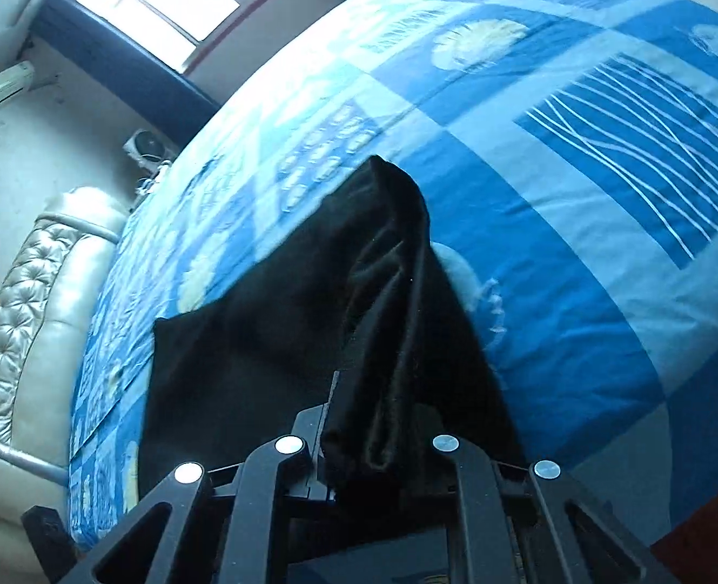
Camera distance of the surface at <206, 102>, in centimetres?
Estimated at 232.6 centimetres.
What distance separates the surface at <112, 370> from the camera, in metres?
The surface at <112, 370> sits about 0.617 metres away.
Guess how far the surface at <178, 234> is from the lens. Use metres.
That's 0.627 metres.
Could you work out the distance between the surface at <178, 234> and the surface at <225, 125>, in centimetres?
Straight line: 52.9 centimetres.
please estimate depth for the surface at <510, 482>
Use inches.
I'd estimate 2.5 inches.
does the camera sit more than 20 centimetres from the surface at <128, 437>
yes
